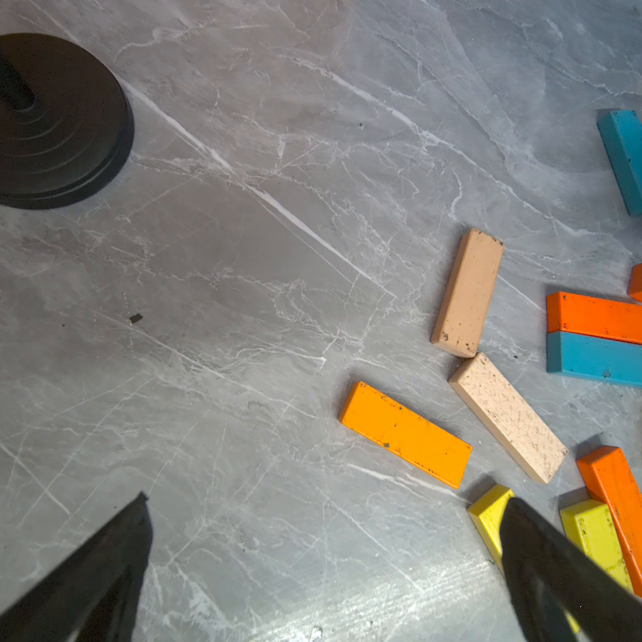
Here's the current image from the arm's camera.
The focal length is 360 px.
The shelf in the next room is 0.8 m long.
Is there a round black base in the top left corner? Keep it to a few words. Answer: Yes, there is.
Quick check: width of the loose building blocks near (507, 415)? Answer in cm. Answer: ~3.2 centimetres
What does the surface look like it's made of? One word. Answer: Marble
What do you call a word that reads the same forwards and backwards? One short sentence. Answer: It's called a palindrome.
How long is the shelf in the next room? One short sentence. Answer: The shelf in the next room is 0.8 m long.
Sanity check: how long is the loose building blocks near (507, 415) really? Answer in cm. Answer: ~9.2 centimetres
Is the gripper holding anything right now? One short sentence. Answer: No, the gripper looks empty, with its fingers open.
